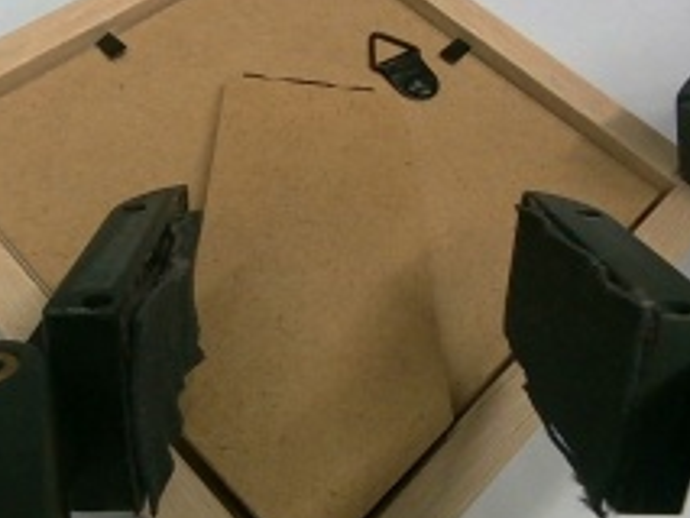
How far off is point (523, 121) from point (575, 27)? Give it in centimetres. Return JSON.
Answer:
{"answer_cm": 7.6}
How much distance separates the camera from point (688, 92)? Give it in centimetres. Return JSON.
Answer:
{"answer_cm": 12.4}
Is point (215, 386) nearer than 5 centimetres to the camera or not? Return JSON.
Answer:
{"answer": false}
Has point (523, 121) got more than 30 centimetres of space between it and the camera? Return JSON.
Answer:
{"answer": false}
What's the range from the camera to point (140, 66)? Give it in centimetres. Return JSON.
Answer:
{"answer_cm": 13.9}
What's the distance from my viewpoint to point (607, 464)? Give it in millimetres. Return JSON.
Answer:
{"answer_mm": 74}
